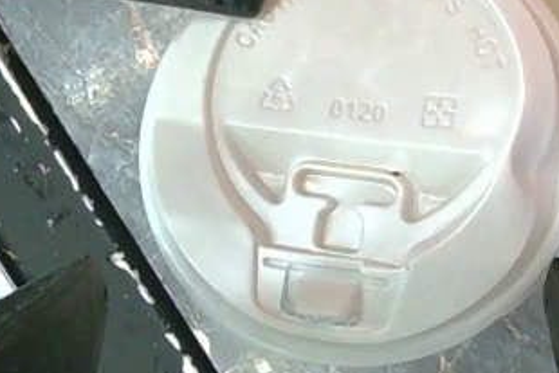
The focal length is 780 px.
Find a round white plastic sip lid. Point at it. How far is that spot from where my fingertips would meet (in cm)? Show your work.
Where the fingertips would meet: pixel (323, 274), depth: about 15.0 cm
Round white plastic sip lid: pixel (365, 139), depth: about 14.9 cm
Forward = object depth - fingertip depth = 14.9 - 15.0 = -0.1 cm
Right of the fingertips: about 0.8 cm
Down from the fingertips: about -2.6 cm
Distance = sqrt(forward^2 + right^2 + down^2) = sqrt((-0.1)^2 + 0.8^2 + (-2.6)^2) = 2.7 cm
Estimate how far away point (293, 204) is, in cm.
15.2
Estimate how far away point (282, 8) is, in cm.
15.1
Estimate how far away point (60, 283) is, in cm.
12.6
